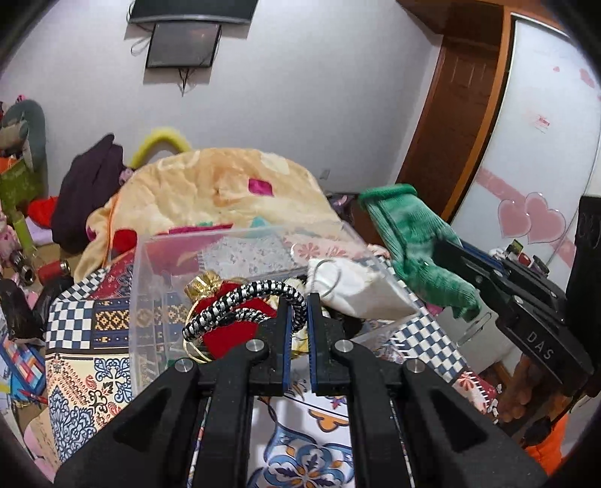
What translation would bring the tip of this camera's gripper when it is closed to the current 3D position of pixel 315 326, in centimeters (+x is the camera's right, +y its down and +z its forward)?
(0.6, -0.1, -4.2)

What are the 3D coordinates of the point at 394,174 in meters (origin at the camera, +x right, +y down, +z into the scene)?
(0.991, -0.718, 2.241)

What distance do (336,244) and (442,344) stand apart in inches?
8.49

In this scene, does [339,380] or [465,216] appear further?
[465,216]

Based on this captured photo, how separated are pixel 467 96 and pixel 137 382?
237.3 centimetres

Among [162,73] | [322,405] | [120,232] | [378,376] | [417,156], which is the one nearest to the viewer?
[378,376]

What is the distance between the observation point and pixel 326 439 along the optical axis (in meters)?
0.150

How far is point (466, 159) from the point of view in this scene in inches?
58.03

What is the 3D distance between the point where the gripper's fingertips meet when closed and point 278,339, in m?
0.049

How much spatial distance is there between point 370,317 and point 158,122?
4.849 ft

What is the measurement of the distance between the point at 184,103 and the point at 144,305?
1375 mm

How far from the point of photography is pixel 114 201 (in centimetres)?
50.5

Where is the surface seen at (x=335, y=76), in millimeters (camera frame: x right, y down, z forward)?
(250, -1194, 1336)

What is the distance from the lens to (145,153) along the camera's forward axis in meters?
1.111

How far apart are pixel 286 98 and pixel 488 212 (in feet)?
4.704

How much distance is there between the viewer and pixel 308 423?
162 mm

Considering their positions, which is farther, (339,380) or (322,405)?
(322,405)

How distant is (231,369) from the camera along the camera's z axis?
64 mm

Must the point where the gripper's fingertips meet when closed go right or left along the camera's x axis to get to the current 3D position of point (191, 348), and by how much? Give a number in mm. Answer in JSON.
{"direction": "left", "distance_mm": 88}

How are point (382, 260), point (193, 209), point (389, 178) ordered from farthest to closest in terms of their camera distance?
point (389, 178) → point (193, 209) → point (382, 260)

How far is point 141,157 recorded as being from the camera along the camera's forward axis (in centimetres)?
110.8

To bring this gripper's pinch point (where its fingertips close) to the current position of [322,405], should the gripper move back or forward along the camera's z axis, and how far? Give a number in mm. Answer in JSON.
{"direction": "forward", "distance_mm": 49}

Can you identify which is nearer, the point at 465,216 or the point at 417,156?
the point at 465,216

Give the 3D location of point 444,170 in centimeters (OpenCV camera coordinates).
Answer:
(127.8, -63.8, 169.7)

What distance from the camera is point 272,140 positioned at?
4.902 ft

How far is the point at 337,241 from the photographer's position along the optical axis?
314mm

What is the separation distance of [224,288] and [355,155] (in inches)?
77.27
